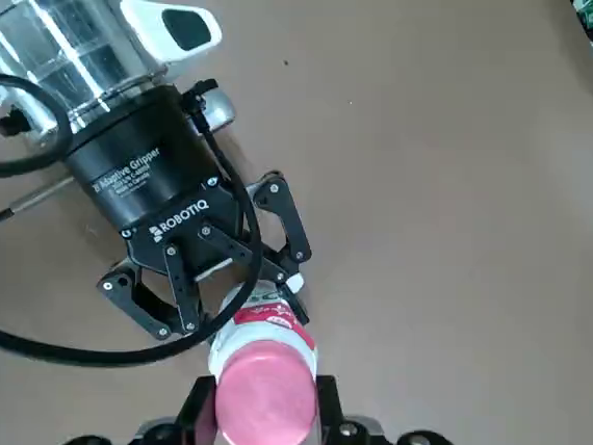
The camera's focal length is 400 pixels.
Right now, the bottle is 13 mm from the gripper tips.
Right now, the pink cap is 5 mm from the gripper tips.
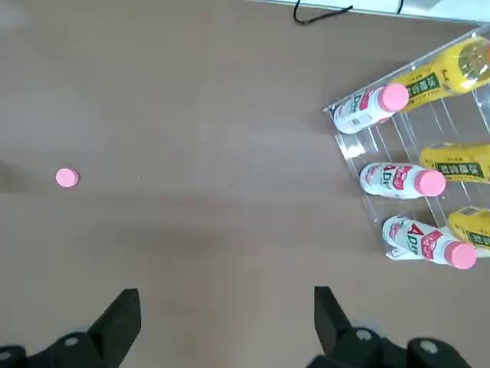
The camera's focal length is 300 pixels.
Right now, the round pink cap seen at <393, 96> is 398 mm from the gripper tips.
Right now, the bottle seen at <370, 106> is 410 mm from the gripper tips.
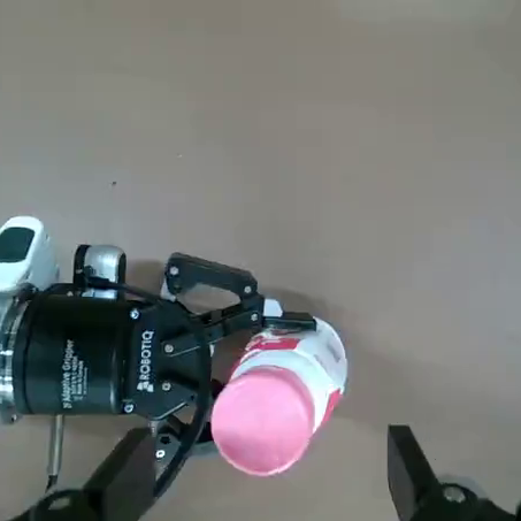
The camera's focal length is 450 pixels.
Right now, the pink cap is 32 mm from the gripper tips.
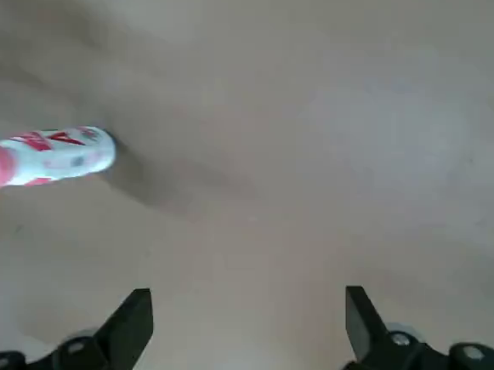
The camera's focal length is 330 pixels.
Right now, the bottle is 301 mm from the gripper tips.
